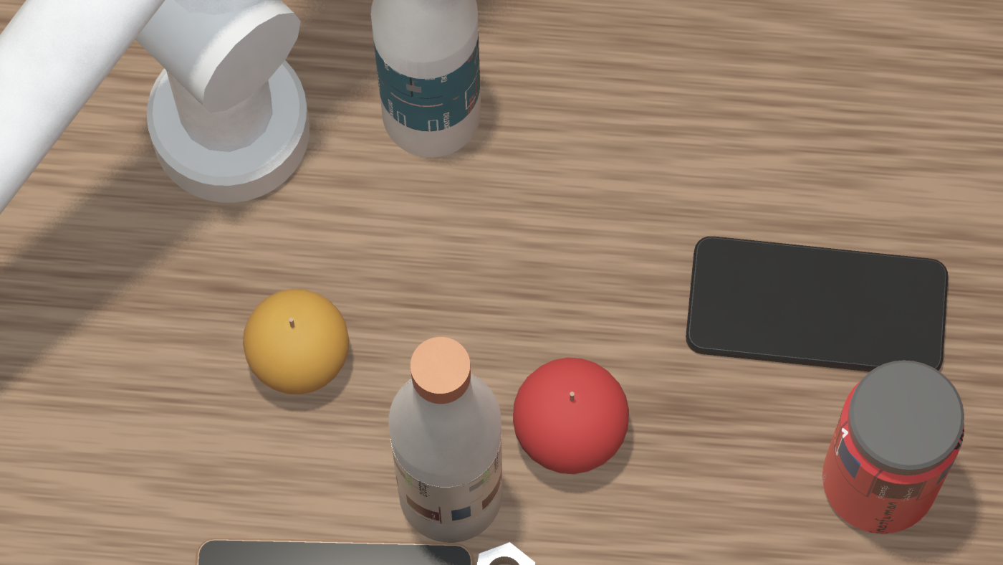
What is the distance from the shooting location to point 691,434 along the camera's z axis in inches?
65.17

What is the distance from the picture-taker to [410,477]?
153.3 cm

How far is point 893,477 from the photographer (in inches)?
60.27

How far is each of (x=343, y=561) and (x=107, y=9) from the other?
36.6cm

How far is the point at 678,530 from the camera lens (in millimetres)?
1636

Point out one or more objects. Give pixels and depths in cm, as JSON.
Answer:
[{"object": "jar", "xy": [893, 447], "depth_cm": 151.8}]

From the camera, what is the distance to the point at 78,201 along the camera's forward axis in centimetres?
170.8

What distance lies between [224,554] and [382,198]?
0.782ft

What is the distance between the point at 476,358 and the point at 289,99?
7.50 inches

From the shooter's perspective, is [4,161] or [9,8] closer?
[4,161]

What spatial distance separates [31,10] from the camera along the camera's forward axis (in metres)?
1.451

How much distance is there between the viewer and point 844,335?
5.469 feet

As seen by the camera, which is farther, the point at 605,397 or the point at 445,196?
the point at 445,196

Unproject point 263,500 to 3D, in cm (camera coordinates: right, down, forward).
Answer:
(-13.7, 12.5, 164.3)

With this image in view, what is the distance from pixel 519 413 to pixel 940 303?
0.262m

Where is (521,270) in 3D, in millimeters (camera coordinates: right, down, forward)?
(12, -7, 1691)

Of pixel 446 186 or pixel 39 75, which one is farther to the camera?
pixel 446 186

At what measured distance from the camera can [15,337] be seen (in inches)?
66.08
